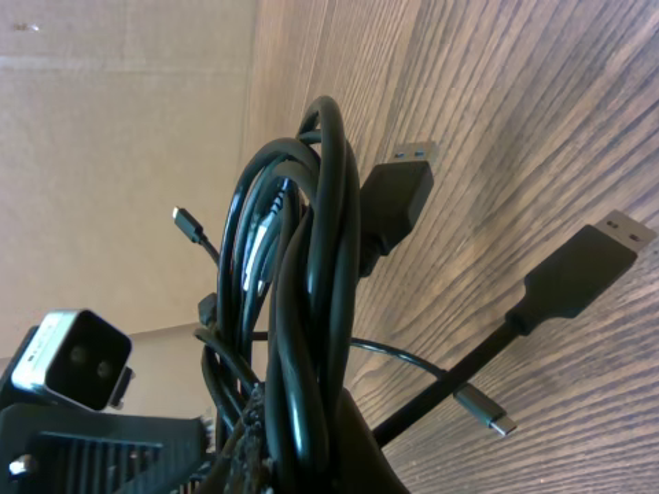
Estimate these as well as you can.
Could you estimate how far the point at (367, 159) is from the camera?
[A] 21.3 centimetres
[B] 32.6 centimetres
B
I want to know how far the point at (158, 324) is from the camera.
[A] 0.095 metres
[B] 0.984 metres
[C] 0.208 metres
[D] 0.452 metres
B
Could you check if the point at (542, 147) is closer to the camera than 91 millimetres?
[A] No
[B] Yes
A
